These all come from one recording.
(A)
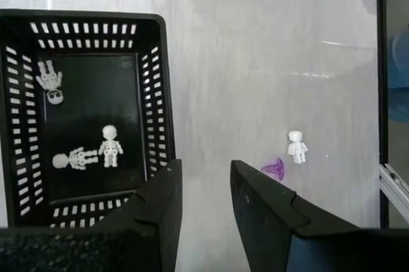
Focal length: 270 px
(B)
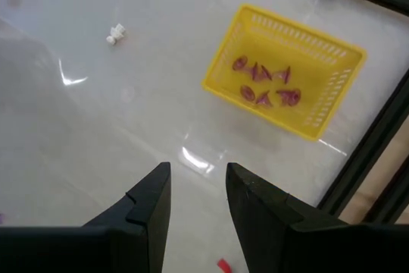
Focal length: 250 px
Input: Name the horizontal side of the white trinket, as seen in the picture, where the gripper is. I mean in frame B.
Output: Right
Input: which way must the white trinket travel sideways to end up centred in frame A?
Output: Left
